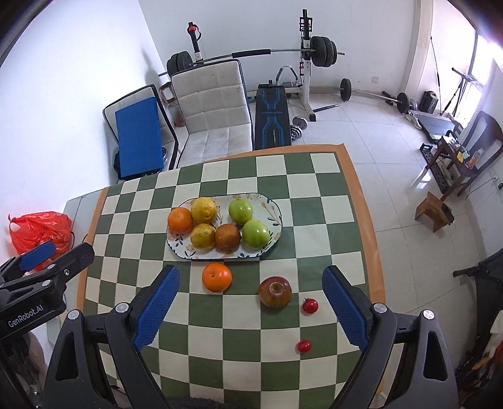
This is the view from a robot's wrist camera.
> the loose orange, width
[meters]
0.063 m.
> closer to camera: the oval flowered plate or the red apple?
The red apple.
